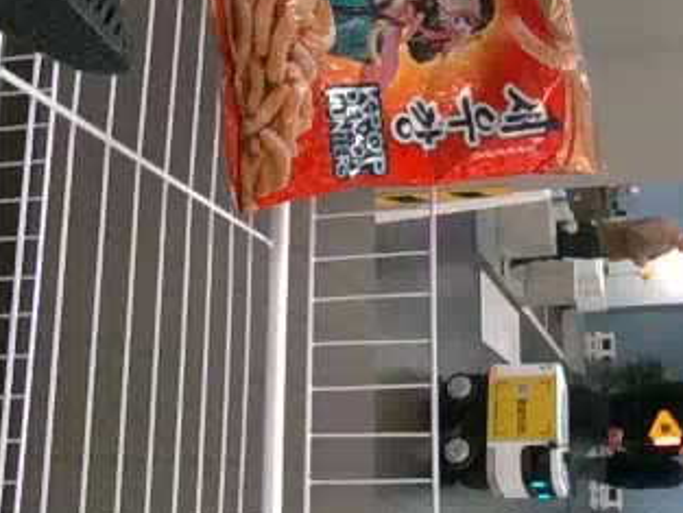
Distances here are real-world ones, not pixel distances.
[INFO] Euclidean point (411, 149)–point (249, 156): 0.09 m
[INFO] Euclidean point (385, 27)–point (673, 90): 1.39 m
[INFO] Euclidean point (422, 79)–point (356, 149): 0.06 m
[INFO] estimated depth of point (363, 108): 0.48 m
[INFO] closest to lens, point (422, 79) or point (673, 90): point (422, 79)
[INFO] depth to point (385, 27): 0.48 m
